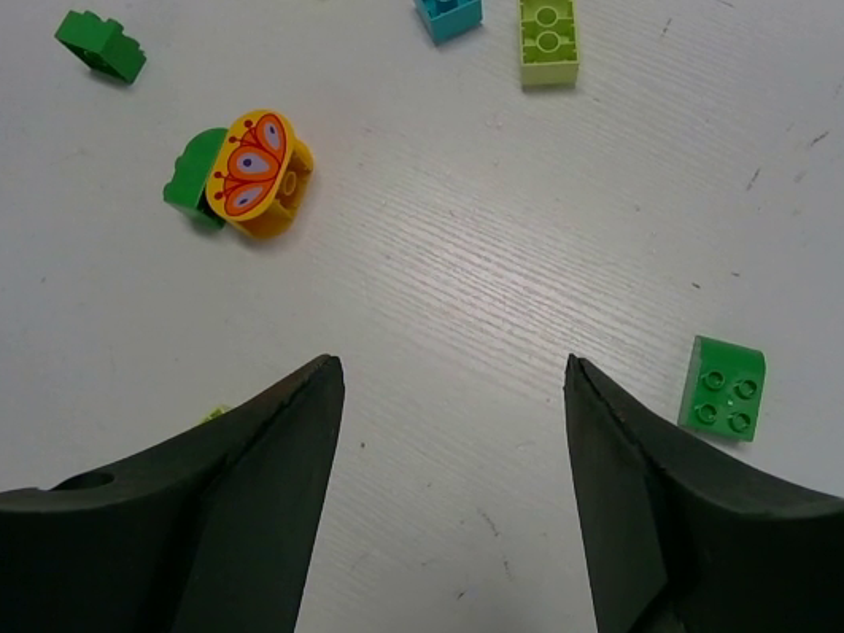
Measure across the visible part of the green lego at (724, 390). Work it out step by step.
Real span ≈ 3.4 cm
Edge pixels: (687, 382), (761, 398)
Apparent span = √((761 - 687)² + (398 - 382)²) = 76 px
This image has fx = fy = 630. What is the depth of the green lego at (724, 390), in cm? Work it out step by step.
Distance = focal length × real span / apparent span = 630 × 3.4 / 76 = 28.2 cm
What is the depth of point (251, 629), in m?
0.093
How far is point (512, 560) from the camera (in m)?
0.304
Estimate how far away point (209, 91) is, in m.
0.372
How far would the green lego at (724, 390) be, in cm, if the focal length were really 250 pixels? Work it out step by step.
Distance = focal length × real span / apparent span = 250 × 3.4 / 76 = 11.2 cm
